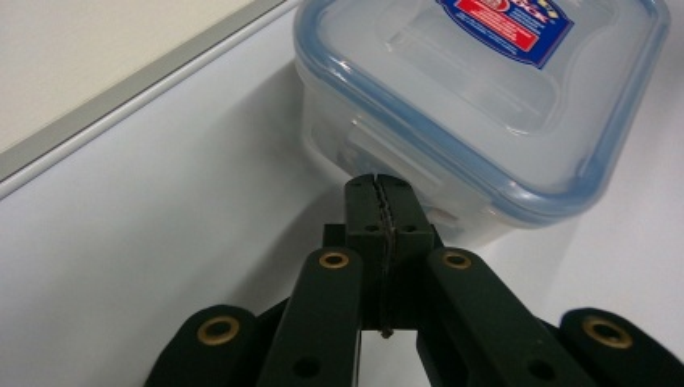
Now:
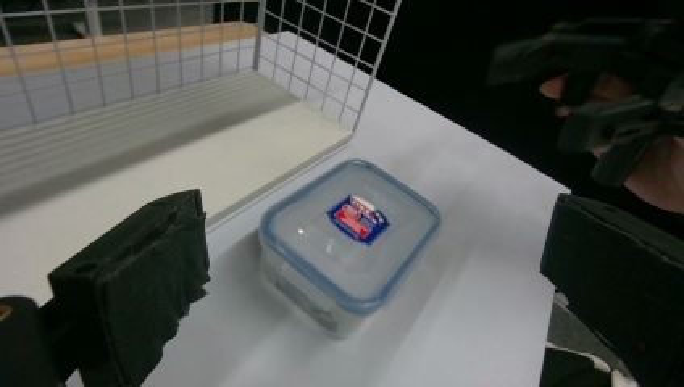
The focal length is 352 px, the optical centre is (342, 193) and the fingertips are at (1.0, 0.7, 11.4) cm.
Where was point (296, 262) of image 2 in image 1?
[386, 109]
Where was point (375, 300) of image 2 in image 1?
[576, 194]
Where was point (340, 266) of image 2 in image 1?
[489, 116]
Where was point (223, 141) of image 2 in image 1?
out of view
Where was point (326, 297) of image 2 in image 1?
[468, 189]
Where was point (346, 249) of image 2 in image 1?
[493, 76]
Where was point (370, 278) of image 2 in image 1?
[556, 140]
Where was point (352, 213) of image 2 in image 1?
[491, 1]
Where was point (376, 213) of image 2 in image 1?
[540, 1]
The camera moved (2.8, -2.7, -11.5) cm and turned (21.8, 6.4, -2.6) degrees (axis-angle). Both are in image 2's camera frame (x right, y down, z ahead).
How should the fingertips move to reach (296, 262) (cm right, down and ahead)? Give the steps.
Same point in image 1: (386, 109)
Lens distortion: small
Corrected for the turn = (386, 109) rotated by (-21.8, -6.4, 2.6) degrees = (346, 246)
Disparity in x = 346 − 296 = 50 px
Pixels from centre = 346 − 342 = 4 px
Depth = (focal length × move right − pixels from centre × move ahead) / disparity = (352 × 2.8 − 4 × (-11.5)) / 50 = (985.6 − (-46)) / 50 = 1031.6 / 50 = 20.6 cm
Right of the camera = (x − centre x) × depth / focal length = (296 − 342) × 20.6 / 352 = -2.7 cm
Down from the camera = (y − centre y) × depth / focal length = (262 − 193) × 20.6 / 352 = 4.0 cm
From the fingertips = (right, down, depth) − fingertips = (-2.7, 4.0, 20.6) − (1.0, 0.7, 11.4) = (-3.7, 3.3, 9.2) cm
If I closed now, would that point be between the fingertips? no
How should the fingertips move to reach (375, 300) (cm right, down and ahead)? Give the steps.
Same point in image 1: (576, 194)
Lens distortion: small
Corrected for the turn = (576, 194) rotated by (-21.8, -6.4, 2.6) degrees = (535, 340)
Disparity in x = 535 − 375 = 160 px
Pixels from centre = 535 − 342 = 193 px
Depth = (focal length × move right − pixels from centre × move ahead) / disparity = (352 × 2.8 − 193 × (-11.5)) / 160 = (985.6 − (-2219.5)) / 160 = 3205.1 / 160 = 20.0 cm
Right of the camera = (x − centre x) × depth / focal length = (375 − 342) × 20.0 / 352 = 1.9 cm
Down from the camera = (y − centre y) × depth / focal length = (300 − 193) × 20.0 / 352 = 6.1 cm
From the fingertips = (right, down, depth) − fingertips = (1.9, 6.1, 20.0) − (1.0, 0.7, 11.4) = (0.9, 5.4, 8.6) cm
If I closed now, would that point be between the fingertips? no
